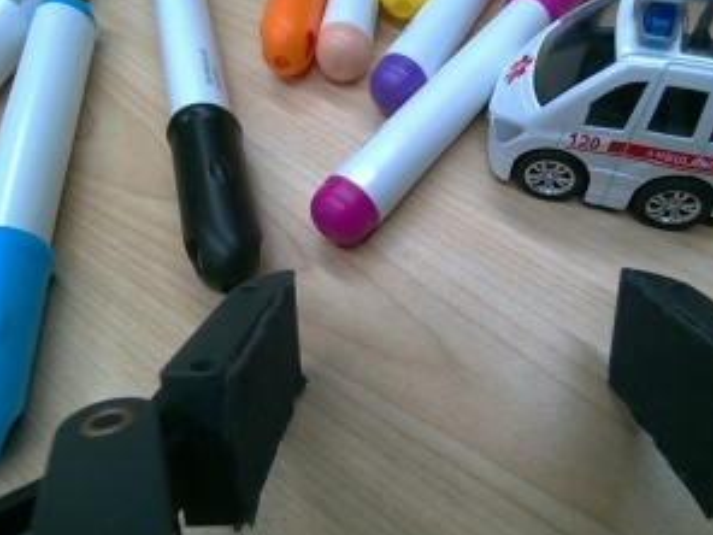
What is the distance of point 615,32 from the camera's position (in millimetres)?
99

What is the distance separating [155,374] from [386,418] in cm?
4.9

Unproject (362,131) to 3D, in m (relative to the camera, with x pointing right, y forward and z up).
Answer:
(0.002, 0.143, 0.037)

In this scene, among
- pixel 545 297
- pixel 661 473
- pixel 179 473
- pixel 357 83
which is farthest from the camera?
pixel 357 83

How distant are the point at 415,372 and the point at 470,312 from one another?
0.060ft

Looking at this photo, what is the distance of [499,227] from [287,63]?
7.5 centimetres

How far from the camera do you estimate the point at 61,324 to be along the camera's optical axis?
121 millimetres

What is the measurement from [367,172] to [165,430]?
0.229 feet

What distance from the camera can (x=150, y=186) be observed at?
139mm

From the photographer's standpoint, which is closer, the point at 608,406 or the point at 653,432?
the point at 653,432

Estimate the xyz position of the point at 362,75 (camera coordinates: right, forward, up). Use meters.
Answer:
(0.002, 0.153, 0.056)

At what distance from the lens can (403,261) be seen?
0.396 feet

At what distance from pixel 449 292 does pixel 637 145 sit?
0.167 ft

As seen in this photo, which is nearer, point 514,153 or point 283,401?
point 283,401

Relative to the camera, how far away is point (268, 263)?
12.4 centimetres

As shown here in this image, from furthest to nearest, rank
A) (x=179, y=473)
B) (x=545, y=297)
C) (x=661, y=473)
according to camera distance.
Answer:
(x=545, y=297) → (x=661, y=473) → (x=179, y=473)

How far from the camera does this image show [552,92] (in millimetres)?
107

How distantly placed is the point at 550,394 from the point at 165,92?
0.13m

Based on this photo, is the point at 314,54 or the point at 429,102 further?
the point at 314,54

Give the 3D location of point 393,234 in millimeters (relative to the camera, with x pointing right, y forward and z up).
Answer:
(9, 125, 8)

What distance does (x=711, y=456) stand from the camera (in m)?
0.06

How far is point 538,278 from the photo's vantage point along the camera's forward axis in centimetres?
11.5

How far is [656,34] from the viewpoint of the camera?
94 millimetres
